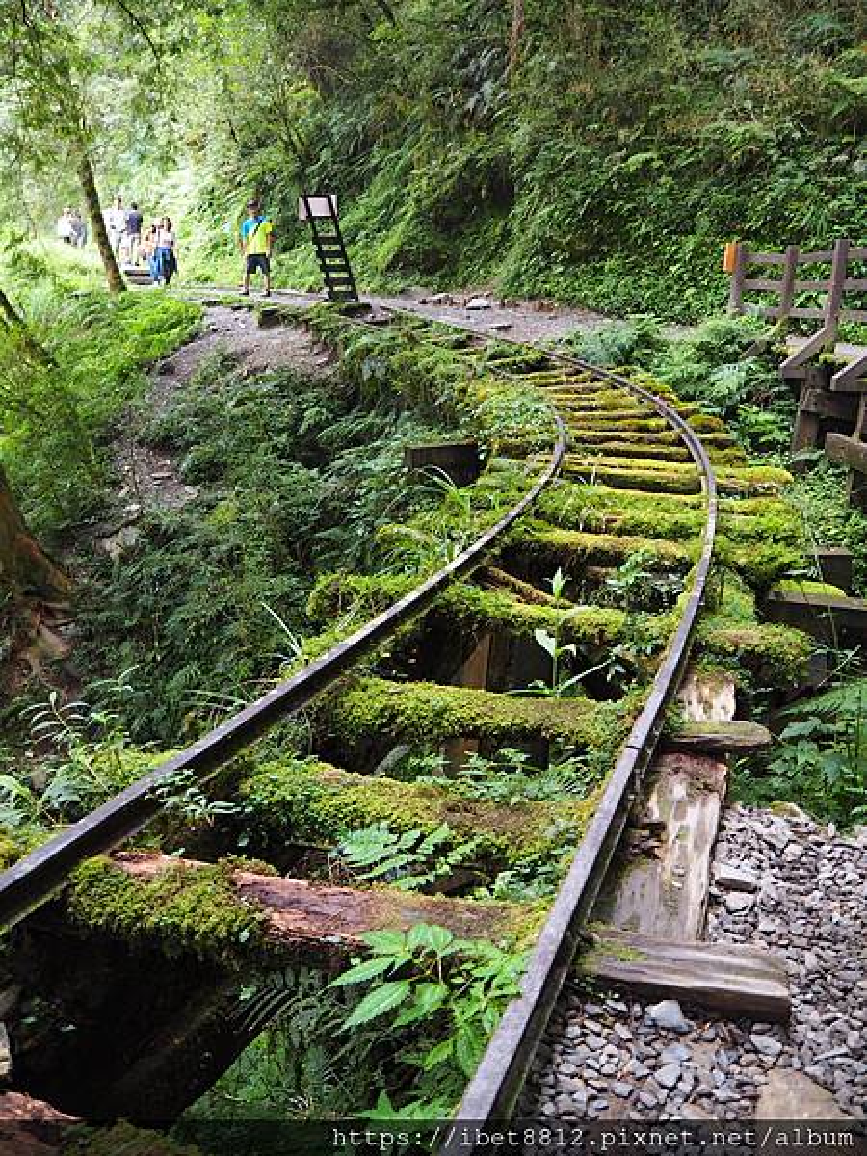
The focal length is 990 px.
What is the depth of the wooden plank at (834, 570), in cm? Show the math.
Endpoints: (844, 548), (844, 591)
Physical span ≈ 25.9 cm
Apparent span = 591 − 548 = 43 px
Depth = focal length × physical span / apparent span = 990 × 25.9 / 43 = 596.3 cm
